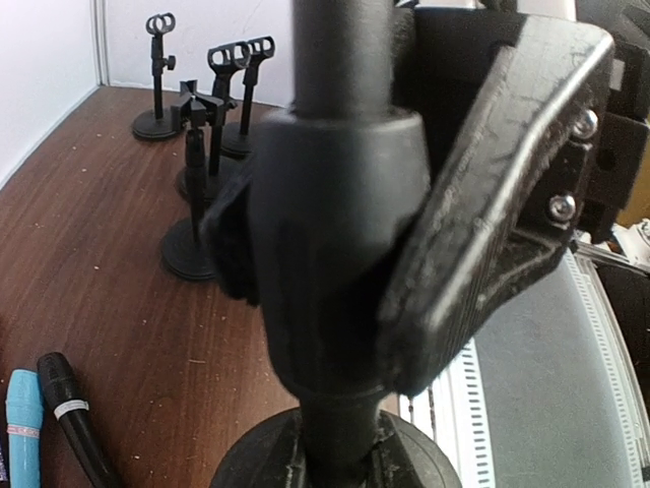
Could you estimate how far the spot at pixel (137,367) is from the camera? No need to be exact. Say it as you would aloud.
Thirty-three centimetres
Could you estimate how far the spot at pixel (84,324) is from the camera? No need to be exact. Say it as you would aloud.
Thirty-four centimetres
How far off is the spot at pixel (284,459) from the spot at pixel (84,324)? No need to be exact. Say it as you would aloud.
Forty centimetres
The spot at pixel (85,449) vs the spot at pixel (82,353): is the first one nearer the camera?
Yep
What's the distance to the spot at pixel (284,459) from the camera position? No need to be exact. Say it as you would aloud.
Seven centimetres
